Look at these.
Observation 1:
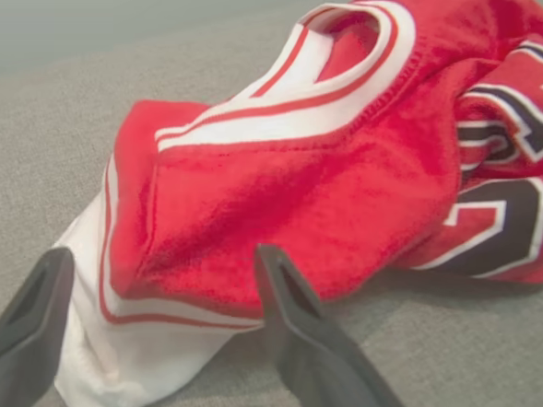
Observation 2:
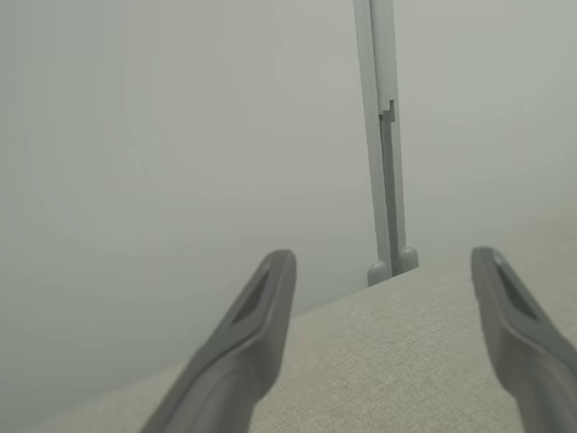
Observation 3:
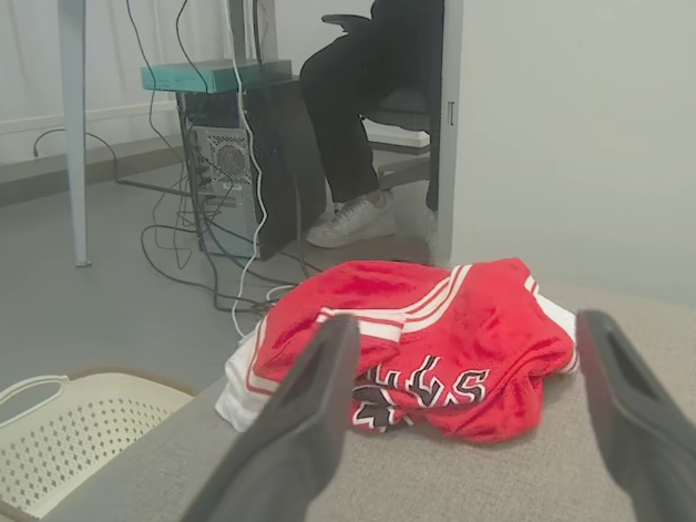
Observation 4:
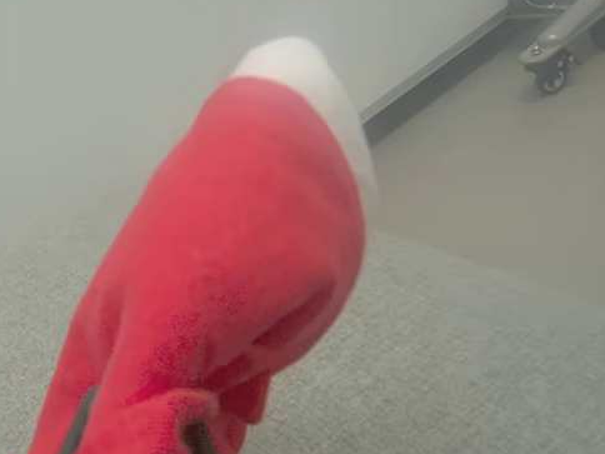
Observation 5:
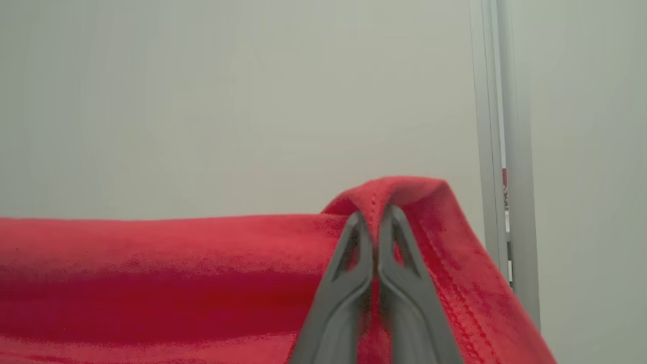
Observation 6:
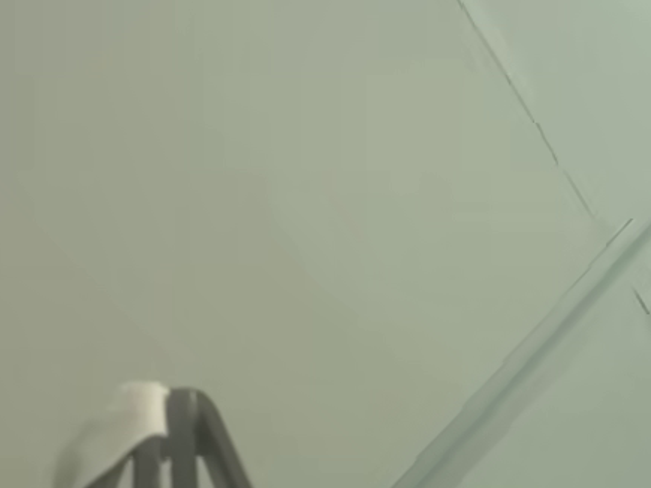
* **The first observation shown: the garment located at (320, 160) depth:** 154 millimetres
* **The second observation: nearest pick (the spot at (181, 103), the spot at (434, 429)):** The spot at (434, 429)
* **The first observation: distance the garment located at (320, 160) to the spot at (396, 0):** 109 millimetres
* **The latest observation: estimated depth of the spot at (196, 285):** 648 millimetres
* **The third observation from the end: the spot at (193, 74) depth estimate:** 847 millimetres
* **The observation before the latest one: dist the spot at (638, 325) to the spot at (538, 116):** 276 millimetres
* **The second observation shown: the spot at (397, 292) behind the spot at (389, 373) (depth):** 113 millimetres
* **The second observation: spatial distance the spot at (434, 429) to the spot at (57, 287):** 469 millimetres
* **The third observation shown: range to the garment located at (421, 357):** 348 millimetres
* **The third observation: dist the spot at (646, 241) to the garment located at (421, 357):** 545 millimetres
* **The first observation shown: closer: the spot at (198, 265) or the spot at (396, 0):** The spot at (198, 265)
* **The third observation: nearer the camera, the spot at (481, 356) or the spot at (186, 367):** The spot at (481, 356)
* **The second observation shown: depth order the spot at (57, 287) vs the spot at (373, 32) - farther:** The spot at (373, 32)
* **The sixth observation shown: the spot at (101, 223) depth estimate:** 592 millimetres
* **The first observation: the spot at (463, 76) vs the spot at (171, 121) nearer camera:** The spot at (171, 121)
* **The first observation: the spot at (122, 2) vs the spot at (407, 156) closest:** The spot at (407, 156)
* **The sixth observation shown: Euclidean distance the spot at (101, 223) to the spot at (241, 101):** 157 millimetres
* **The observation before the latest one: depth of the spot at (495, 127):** 436 millimetres
